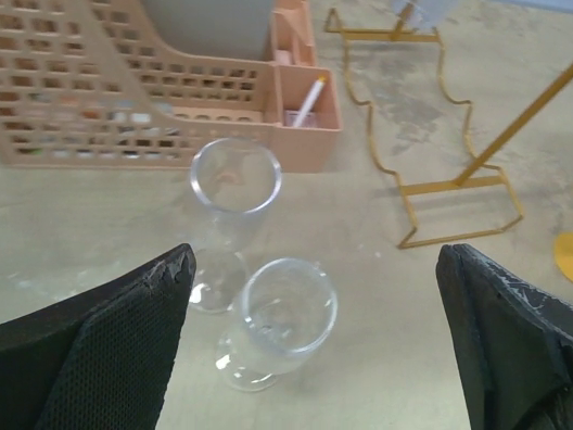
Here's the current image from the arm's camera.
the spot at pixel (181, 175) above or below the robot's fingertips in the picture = above
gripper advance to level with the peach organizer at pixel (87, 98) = 0.22 metres
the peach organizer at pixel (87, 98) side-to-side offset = left 0.21 metres
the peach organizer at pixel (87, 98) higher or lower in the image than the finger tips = higher
